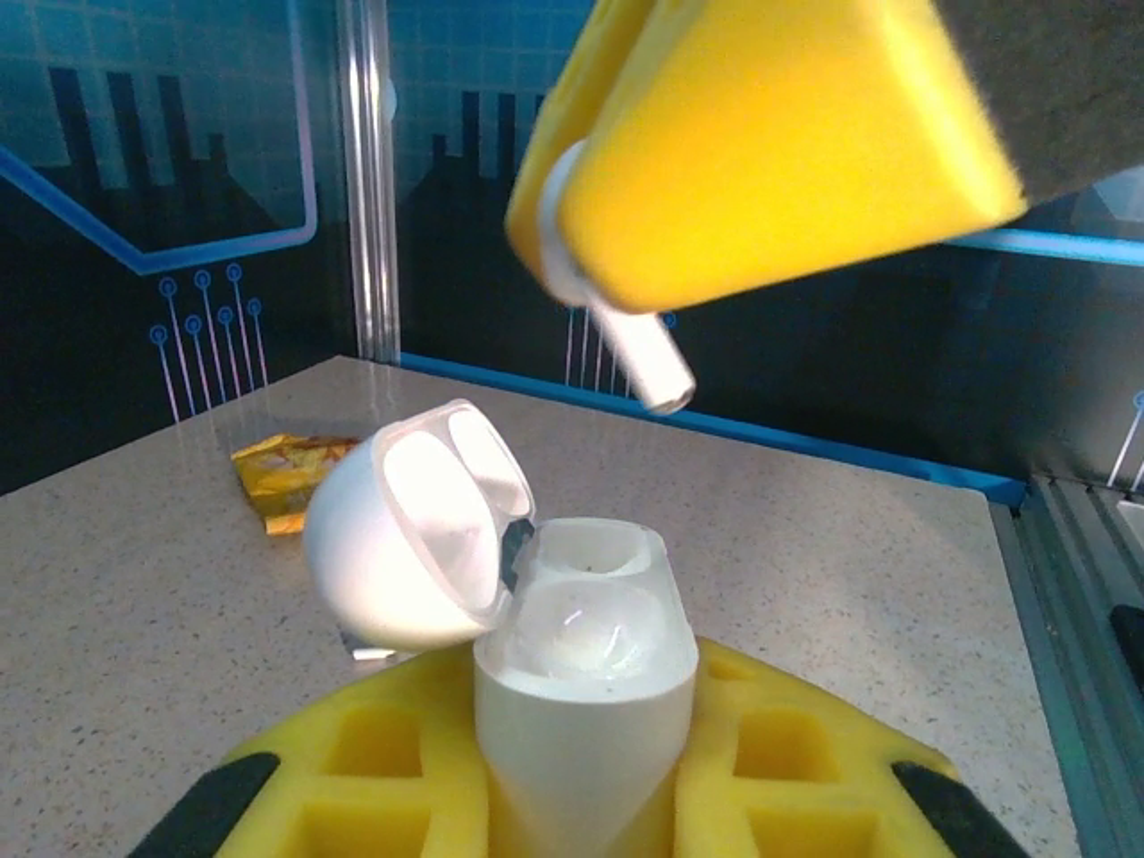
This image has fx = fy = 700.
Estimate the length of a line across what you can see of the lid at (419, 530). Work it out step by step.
True size ≈ 2.1 cm
Endpoints: (372, 436), (473, 637)
Size in pixels = √((473 - 372)² + (637 - 436)²) = 225 px
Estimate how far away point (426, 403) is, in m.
0.723
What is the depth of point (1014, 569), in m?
0.517
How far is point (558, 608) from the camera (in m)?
0.064
